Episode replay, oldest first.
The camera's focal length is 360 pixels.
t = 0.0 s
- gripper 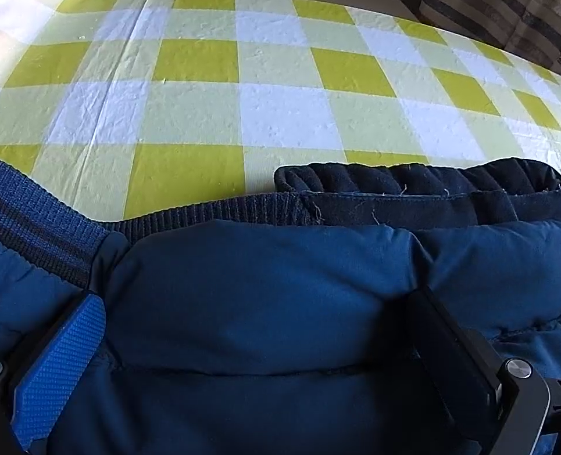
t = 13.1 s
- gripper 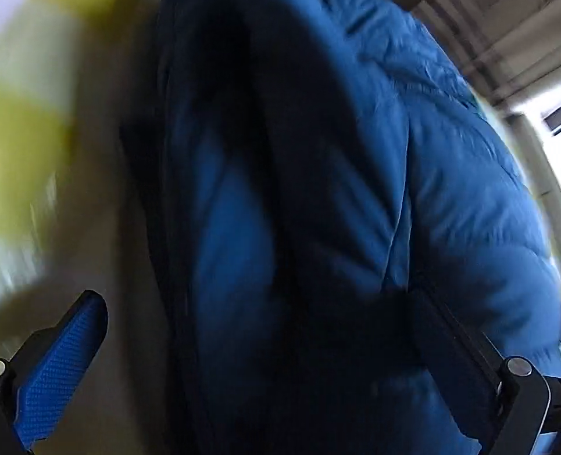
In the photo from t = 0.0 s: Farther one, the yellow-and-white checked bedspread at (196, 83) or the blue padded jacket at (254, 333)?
The yellow-and-white checked bedspread.

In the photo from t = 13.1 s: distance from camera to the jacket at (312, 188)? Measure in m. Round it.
Approximately 0.11 m.

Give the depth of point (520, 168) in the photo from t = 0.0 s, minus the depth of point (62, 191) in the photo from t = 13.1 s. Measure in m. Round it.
0.07 m.

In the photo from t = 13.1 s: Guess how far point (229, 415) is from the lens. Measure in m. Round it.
Approximately 0.10 m.

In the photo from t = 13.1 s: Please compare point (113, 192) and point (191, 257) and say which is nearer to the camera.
Point (191, 257).

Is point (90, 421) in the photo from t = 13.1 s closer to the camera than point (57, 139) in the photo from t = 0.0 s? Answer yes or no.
Yes.

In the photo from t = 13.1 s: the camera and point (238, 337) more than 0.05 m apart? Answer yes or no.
Yes.

